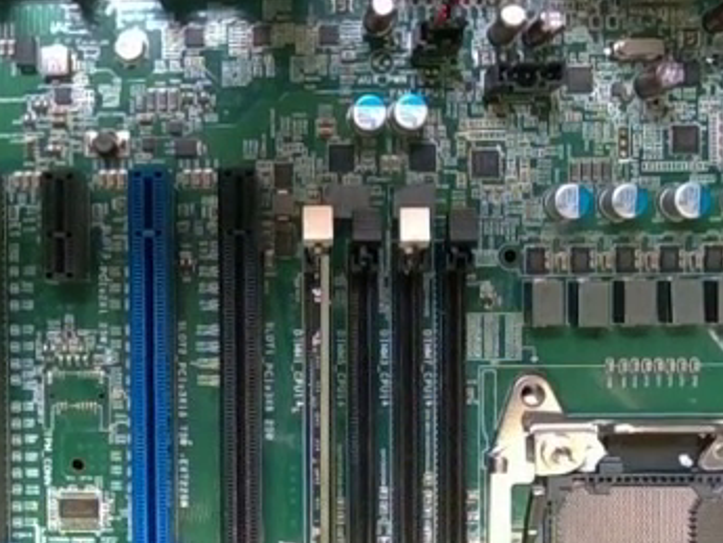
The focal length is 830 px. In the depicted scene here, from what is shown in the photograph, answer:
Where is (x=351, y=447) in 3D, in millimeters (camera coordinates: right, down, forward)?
(-3, 41, 194)

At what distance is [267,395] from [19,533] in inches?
2.71

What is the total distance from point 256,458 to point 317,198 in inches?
2.47

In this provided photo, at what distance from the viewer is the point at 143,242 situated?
0.606ft

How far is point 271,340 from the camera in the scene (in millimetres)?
194

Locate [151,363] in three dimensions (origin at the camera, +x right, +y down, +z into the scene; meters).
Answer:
(-0.048, 0.021, 0.186)

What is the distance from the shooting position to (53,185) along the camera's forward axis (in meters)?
0.184

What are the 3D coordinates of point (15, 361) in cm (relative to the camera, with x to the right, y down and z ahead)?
(-8.3, 2.2, 19.0)

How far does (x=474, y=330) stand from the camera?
19.8cm

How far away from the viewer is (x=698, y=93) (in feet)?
0.662

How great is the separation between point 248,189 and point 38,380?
0.068 m

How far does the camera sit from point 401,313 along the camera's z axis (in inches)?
7.69

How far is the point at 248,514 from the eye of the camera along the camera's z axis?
191 millimetres

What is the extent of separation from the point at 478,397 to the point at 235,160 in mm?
80

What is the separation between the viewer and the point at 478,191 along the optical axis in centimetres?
19.8

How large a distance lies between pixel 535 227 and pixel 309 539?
0.091 metres

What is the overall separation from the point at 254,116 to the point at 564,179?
0.074m

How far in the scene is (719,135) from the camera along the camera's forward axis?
202 mm
